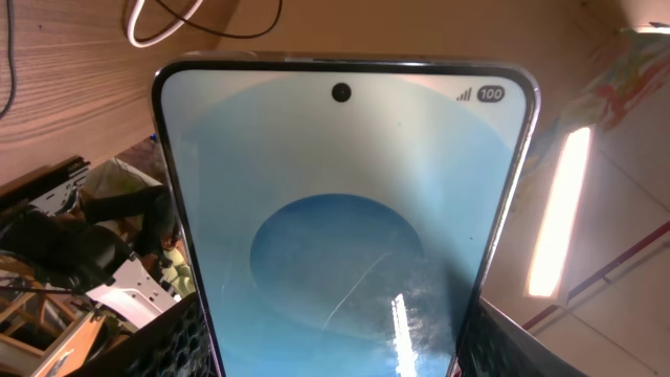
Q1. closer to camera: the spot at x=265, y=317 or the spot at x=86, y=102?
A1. spot at x=265, y=317

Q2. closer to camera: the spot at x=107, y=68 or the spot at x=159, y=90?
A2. spot at x=159, y=90

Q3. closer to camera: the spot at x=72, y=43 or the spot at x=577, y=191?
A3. spot at x=72, y=43

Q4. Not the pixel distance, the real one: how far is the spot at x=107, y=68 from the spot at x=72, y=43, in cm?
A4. 9.1

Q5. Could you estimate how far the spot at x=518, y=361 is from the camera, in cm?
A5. 6.0

